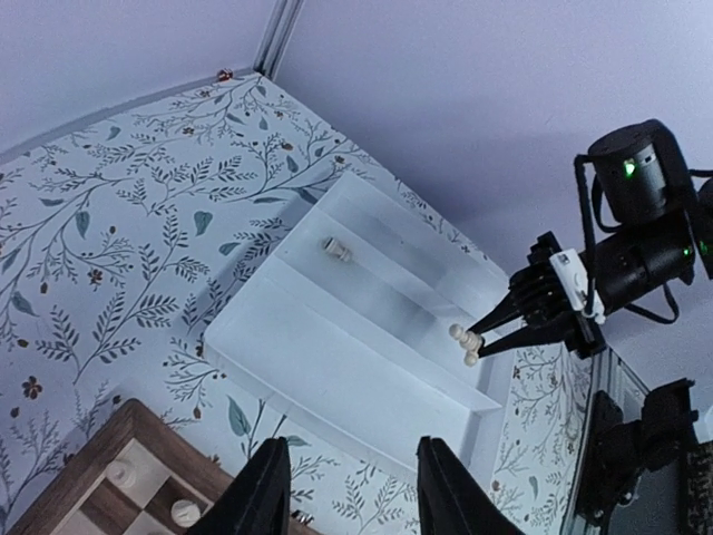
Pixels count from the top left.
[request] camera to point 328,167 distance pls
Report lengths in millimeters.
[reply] 476 millimeters
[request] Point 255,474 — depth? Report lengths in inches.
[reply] 2.9 inches
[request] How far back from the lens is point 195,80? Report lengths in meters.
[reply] 0.489 meters
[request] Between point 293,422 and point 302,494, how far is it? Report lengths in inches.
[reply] 2.3 inches
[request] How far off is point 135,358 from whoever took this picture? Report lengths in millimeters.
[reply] 249 millimeters
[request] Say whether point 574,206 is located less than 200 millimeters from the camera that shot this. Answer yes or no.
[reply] no
